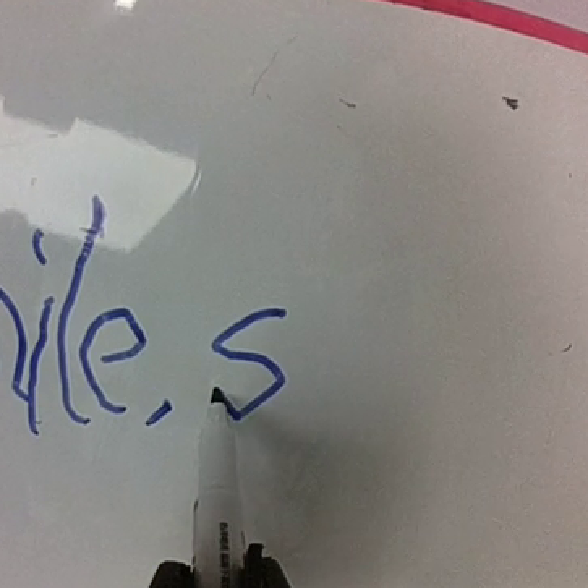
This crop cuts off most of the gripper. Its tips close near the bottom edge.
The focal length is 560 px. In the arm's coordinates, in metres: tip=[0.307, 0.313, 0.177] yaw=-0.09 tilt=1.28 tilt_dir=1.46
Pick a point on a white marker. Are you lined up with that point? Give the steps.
White marker: at (219, 498)
Spot straight below the gripper: (226, 584)
Gap right in the picture ≈ -0.001 m
Gap up in the picture ≈ 0.019 m
Picture right, in the arm's axes = (cos(yaw), sin(yaw)) = (cos(-0.09), sin(-0.09)) = (0.996, -0.090)
Picture up, in the arm's axes = (-sin(yaw), cos(yaw)) = (0.090, 0.996)
Move = gap right × picture right + gap up × picture up = -0.001 × (0.996, -0.090) + 0.019 × (0.090, 0.996) = (0.001, 0.019) m
Goal = tip + move = (0.307, 0.313) + (0.001, 0.019) = (0.308, 0.332) m
Distance to move = √(0.001² + 0.019²) = 0.019 m
Lined up (within 0.02 m)? 0.019 < 0.02, so yes
